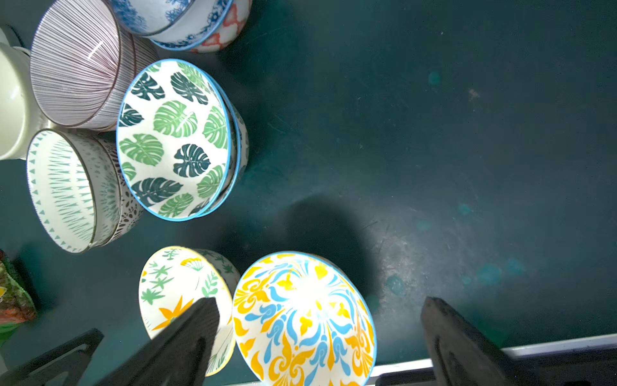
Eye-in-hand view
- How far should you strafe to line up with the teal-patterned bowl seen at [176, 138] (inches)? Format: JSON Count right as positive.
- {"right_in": -5.8}
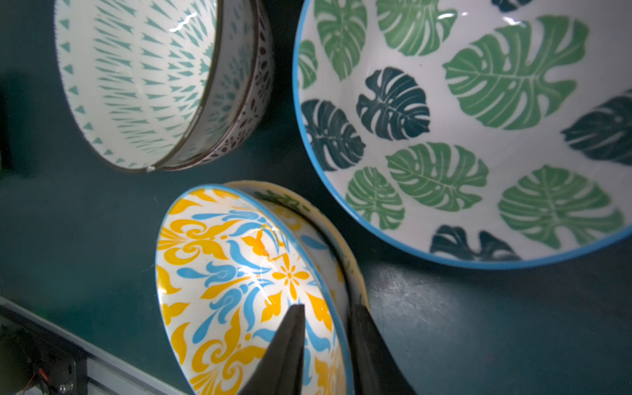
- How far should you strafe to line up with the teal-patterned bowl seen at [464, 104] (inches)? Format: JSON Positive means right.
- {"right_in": 2.7}
